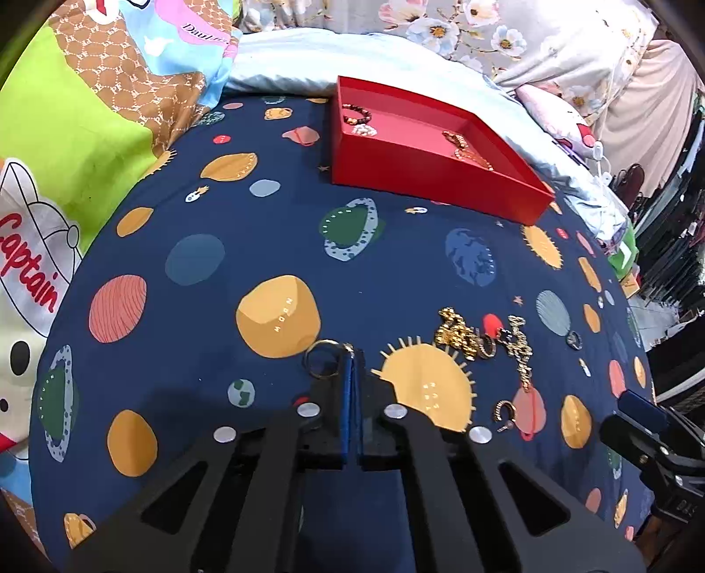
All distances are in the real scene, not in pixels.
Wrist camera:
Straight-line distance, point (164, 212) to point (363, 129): 229 mm.
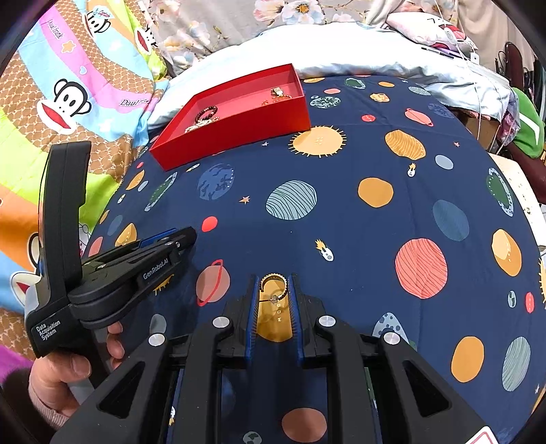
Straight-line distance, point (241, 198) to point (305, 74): 354 mm.
